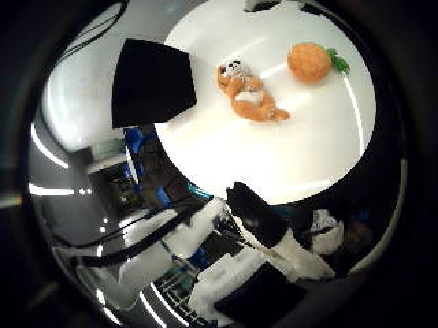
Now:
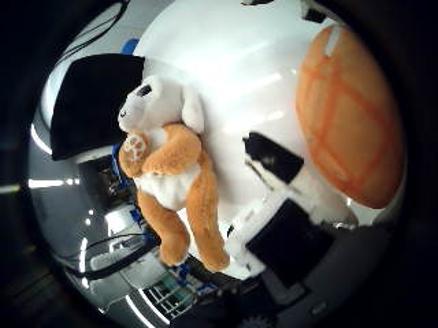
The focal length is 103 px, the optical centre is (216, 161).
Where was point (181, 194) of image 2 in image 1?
[260, 98]
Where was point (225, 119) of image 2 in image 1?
[267, 77]
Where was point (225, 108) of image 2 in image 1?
[266, 74]
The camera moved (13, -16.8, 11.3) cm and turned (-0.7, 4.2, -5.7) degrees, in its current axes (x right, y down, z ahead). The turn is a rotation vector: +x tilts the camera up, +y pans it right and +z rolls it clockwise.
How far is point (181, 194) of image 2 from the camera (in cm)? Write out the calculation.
Match in image 1: (260, 98)
Lens distortion: too large to triangulate
Estimated depth ≈ 9.1 cm
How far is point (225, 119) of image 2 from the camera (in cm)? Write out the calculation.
Match in image 1: (267, 77)
Lens distortion: too large to triangulate
Estimated depth ≈ 9.6 cm
